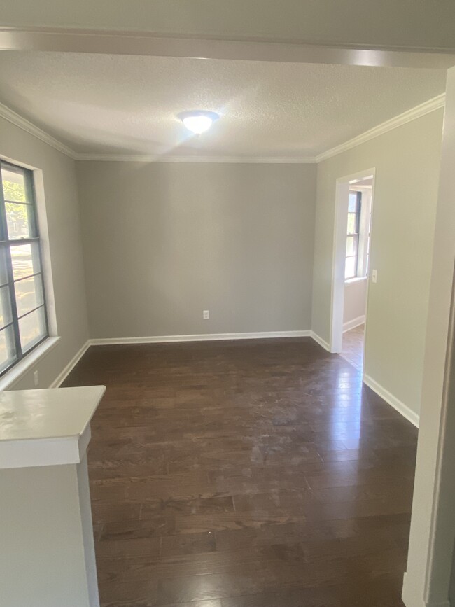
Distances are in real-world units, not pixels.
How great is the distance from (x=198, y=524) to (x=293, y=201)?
4109 millimetres

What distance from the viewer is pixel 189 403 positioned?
11.2ft

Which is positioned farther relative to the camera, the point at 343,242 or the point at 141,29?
the point at 343,242

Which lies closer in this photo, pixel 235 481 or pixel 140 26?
pixel 140 26

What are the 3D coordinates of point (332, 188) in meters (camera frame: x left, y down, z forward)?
(-1.28, -1.40, 4.55)

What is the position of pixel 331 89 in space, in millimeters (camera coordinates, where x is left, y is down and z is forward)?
(-673, -1382, 2412)

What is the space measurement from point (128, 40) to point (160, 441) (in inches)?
98.9

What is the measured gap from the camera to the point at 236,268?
5.13m

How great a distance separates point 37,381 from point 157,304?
6.88 ft

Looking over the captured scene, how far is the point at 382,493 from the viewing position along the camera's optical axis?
2273mm

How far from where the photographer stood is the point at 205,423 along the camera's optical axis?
306 centimetres

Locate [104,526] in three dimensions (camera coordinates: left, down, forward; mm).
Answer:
(666, 1206, 2020)

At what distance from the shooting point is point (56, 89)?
243 cm

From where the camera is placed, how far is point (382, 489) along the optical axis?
2312mm

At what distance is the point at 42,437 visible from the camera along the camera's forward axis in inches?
38.6

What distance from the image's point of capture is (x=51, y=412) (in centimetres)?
110

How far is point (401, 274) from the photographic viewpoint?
3199 mm

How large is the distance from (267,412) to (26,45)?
9.49 ft

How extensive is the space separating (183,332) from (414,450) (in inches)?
129

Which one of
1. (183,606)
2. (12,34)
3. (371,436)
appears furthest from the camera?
(371,436)

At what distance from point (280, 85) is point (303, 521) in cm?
258

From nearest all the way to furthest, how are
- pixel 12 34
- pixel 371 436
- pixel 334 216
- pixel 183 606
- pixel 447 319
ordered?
pixel 12 34 → pixel 447 319 → pixel 183 606 → pixel 371 436 → pixel 334 216

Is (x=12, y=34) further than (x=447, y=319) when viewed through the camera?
No
